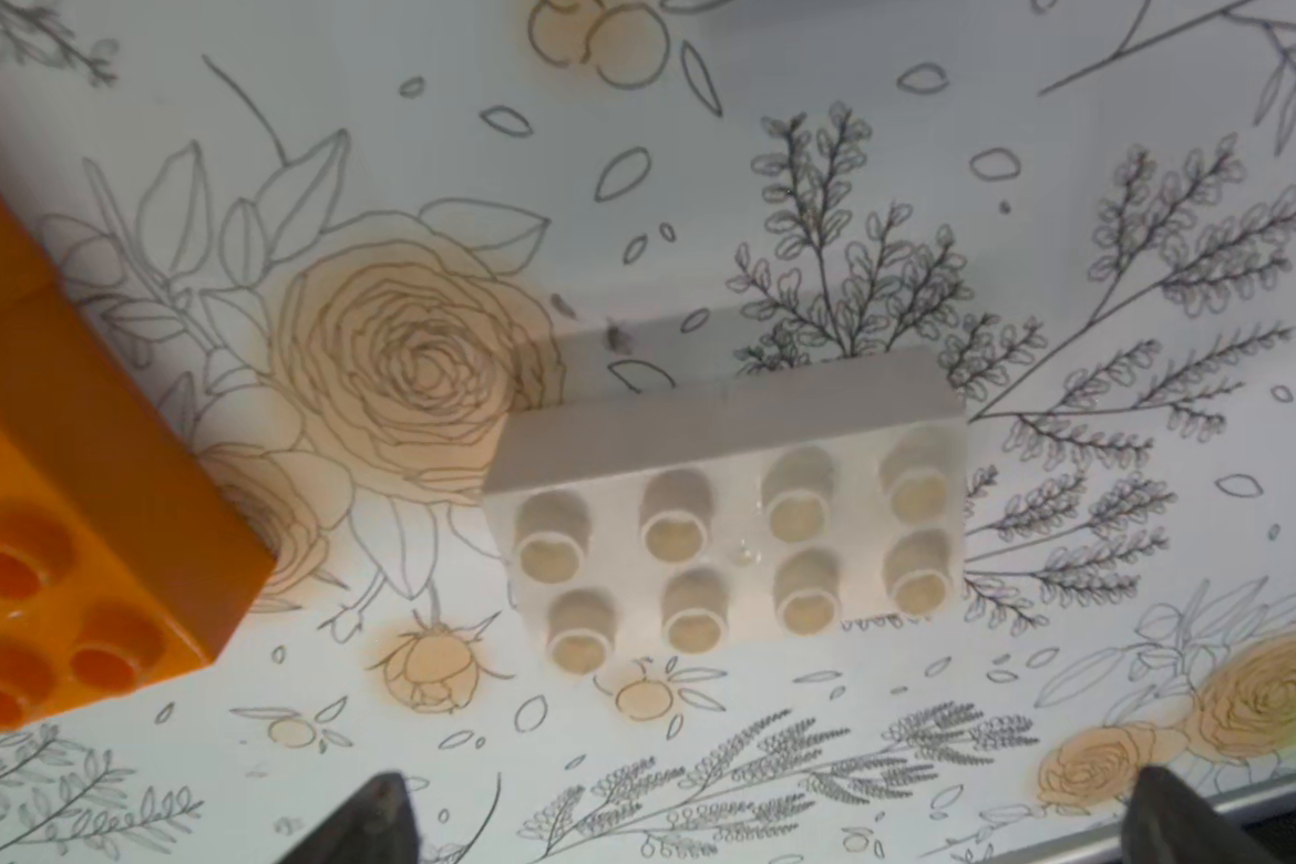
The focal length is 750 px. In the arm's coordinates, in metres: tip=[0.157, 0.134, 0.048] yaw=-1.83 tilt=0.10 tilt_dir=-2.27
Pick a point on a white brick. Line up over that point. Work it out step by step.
White brick: at (730, 523)
Spot straight below the gripper: (744, 581)
Offset right in the image ≈ -0.003 m
Offset up in the image ≈ 0.028 m
Image right, in the arm's axes = (cos(yaw), sin(yaw)) = (cos(-1.83), sin(-1.83)) = (-0.256, -0.967)
Image up, in the arm's axes = (-sin(yaw), cos(yaw)) = (0.967, -0.256)
Move = offset right · image right + offset up · image up = -0.003 · (-0.256, -0.967) + 0.028 · (0.967, -0.256) = (0.028, -0.004) m
New position = tip + move = (0.157, 0.134) + (0.028, -0.004) = (0.185, 0.130) m
Length of the move = √(0.028² + (-0.004)²) = 0.028 m
Lined up already (within 0.02 m)? 0.028 ≥ 0.02, so no
